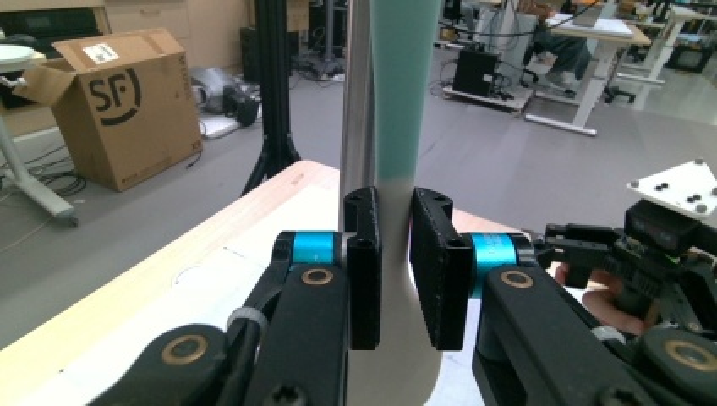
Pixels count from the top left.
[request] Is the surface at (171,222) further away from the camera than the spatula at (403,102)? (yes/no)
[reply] yes
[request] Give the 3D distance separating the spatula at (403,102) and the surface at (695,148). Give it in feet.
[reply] 12.0 ft
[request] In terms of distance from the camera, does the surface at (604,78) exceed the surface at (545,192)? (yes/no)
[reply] yes
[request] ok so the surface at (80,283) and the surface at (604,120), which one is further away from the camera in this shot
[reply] the surface at (604,120)
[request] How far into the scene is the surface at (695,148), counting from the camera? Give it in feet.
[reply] 8.9 ft
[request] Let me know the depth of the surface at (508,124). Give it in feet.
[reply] 9.2 ft
